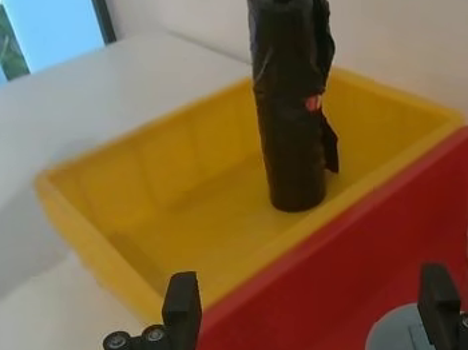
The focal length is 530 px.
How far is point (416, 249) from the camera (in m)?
0.331
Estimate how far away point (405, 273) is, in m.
0.326
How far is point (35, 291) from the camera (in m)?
0.349
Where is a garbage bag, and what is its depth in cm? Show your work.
Position in the image: (289, 119)
Edges: (254, 98), (324, 93)
Span in the image = √((324 - 254)² + (98 - 93)²) = 70 px
Real span ≈ 4.4 cm
Distance = focal length · real span / span in the image = 530 · 4.4 / 70 = 33.3 cm
